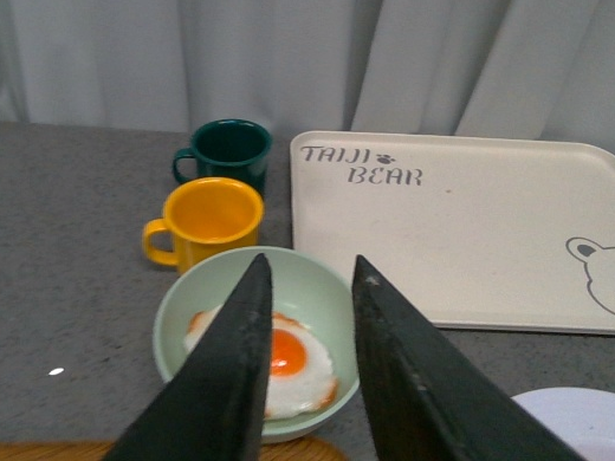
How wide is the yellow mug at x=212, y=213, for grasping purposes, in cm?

Just about 10 centimeters.

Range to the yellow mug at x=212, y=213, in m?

It's roughly 0.39 meters from the lens.

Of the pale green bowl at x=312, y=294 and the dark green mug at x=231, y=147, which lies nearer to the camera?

The pale green bowl is closer.

